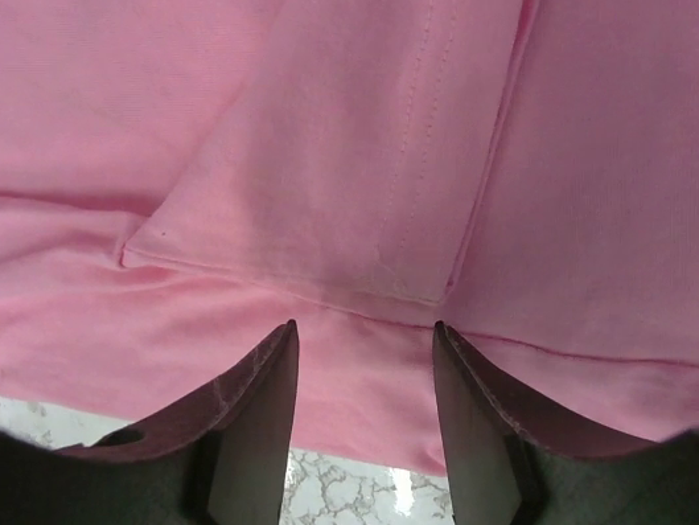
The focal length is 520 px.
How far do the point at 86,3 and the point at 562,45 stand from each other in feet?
0.442

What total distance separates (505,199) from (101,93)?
0.427ft

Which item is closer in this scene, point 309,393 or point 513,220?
point 513,220

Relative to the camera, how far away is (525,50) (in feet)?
0.383

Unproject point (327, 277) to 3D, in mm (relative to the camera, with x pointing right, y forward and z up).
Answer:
(-7, 162, -5)

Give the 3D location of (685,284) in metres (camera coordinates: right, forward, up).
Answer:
(0.084, 0.125, -0.006)

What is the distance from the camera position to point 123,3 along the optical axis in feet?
0.493

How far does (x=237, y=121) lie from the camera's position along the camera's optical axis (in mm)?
153

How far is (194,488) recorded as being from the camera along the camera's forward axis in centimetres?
6.3

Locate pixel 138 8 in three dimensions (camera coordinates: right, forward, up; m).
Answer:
(-0.060, 0.149, 0.072)

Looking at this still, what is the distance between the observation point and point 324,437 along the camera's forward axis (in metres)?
0.200

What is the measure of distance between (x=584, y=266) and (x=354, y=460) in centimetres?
12.0

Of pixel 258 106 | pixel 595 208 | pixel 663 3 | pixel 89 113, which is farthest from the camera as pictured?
pixel 89 113

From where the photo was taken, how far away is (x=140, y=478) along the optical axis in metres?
0.049

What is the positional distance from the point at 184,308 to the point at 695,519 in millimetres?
182

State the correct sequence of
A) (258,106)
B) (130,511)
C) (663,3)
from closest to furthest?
(130,511) < (663,3) < (258,106)

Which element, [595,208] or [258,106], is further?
[258,106]

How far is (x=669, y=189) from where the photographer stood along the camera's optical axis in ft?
0.386

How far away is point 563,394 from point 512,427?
0.087 metres

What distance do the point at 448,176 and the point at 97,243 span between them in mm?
130

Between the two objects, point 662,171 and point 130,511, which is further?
point 662,171

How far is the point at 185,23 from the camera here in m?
0.146

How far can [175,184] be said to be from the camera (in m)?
0.172
